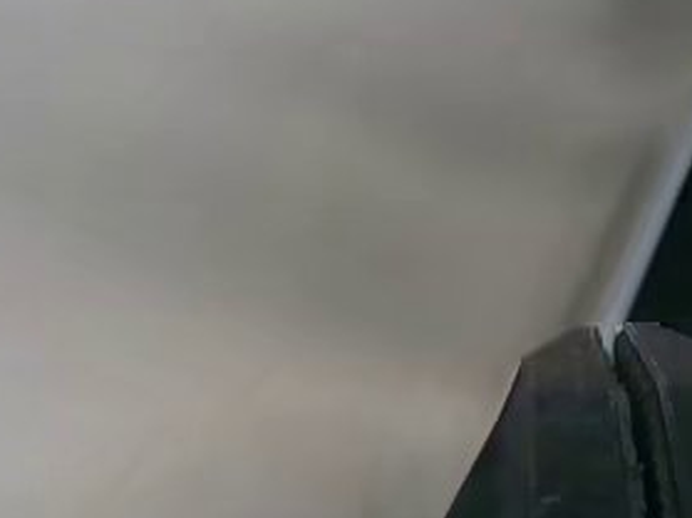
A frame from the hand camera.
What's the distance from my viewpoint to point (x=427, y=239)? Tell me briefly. The distance between the lens and point (x=427, y=239) is 16.5 centimeters.
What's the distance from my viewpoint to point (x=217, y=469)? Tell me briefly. The distance between the lens and point (x=217, y=469) is 13.4 centimeters.
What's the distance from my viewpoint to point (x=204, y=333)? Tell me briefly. The distance between the lens and point (x=204, y=333) is 15.0 centimeters.
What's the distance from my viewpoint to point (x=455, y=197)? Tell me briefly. The distance between the lens and point (x=455, y=197) is 17.2 centimeters.
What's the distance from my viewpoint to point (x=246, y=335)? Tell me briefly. The distance between the lens and point (x=246, y=335) is 15.0 centimeters.
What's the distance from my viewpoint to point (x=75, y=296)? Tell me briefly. The distance between the lens and point (x=75, y=296) is 15.5 centimeters.
